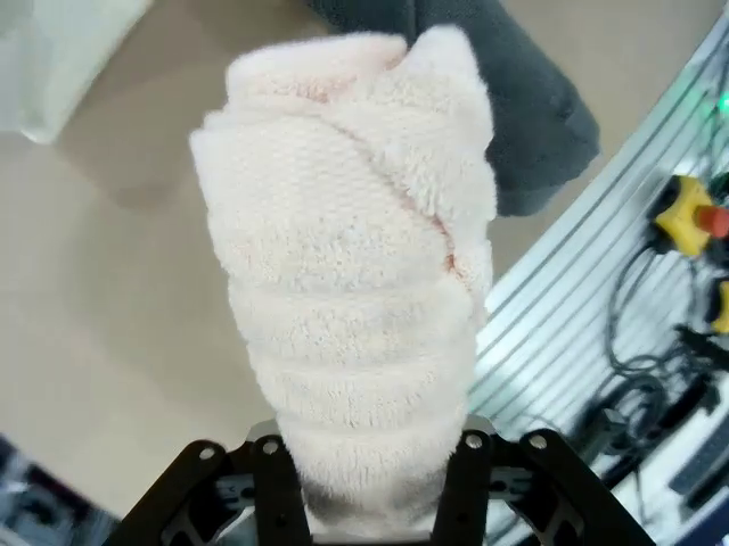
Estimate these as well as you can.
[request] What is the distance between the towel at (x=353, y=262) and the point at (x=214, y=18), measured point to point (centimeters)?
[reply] 23.0
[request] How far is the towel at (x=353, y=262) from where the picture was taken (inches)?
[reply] 3.1
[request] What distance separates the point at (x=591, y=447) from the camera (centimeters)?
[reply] 50.9
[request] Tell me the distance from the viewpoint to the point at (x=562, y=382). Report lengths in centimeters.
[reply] 50.8
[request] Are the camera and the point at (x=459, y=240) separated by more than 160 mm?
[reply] Nope
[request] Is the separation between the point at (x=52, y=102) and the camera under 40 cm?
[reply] Yep
